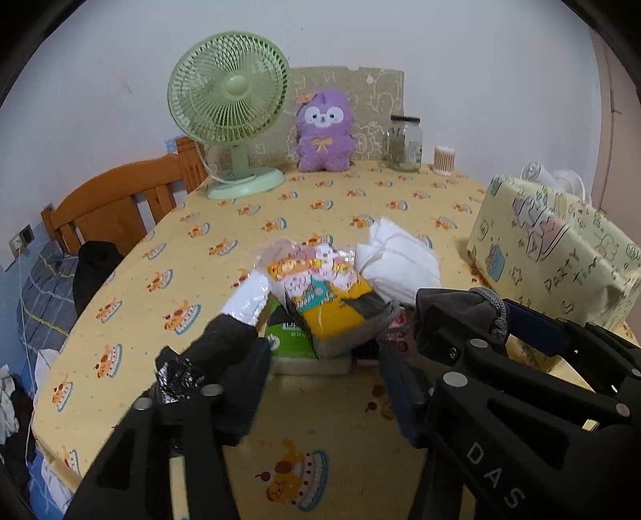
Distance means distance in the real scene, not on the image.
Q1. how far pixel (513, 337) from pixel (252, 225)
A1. Pixel (513, 337) and pixel (252, 225) are 13.0 inches apart.

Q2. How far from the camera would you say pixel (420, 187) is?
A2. Pixel (420, 187) is at a depth of 17.0 inches.

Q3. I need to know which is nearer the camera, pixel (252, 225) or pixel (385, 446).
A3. Between pixel (252, 225) and pixel (385, 446), the one more in the foreground is pixel (385, 446).

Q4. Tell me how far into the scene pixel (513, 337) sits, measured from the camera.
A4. By my estimate, pixel (513, 337) is 6.1 inches from the camera.

